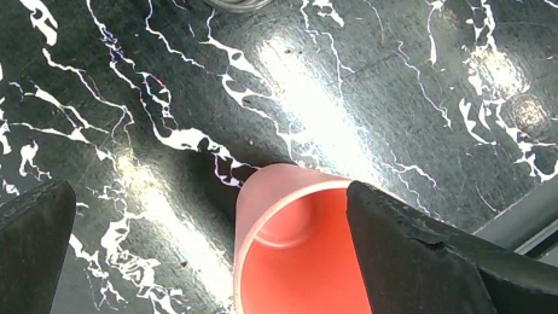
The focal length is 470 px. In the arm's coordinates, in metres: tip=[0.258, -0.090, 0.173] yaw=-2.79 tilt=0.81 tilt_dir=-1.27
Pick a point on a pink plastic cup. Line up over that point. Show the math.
Pink plastic cup: pixel (301, 291)
Spot straight below the gripper: (200, 144)
Offset right in the picture ≈ 0.057 m
Offset up in the picture ≈ -0.078 m
Picture right, in the arm's axes = (cos(yaw), sin(yaw)) = (cos(-2.79), sin(-2.79)) = (-0.939, -0.344)
Picture up, in the arm's axes = (-sin(yaw), cos(yaw)) = (0.344, -0.939)
Move = offset right × picture right + offset up × picture up = 0.057 × (-0.939, -0.344) + (-0.078) × (0.344, -0.939) = (-0.080, 0.054) m
Target = tip + move = (0.258, -0.090) + (-0.080, 0.054) = (0.178, -0.036) m
Length of the move = √((-0.080)² + 0.054²) = 0.097 m
Lined up before moving (within 0.02 m)? 0.097 ≥ 0.02, so no
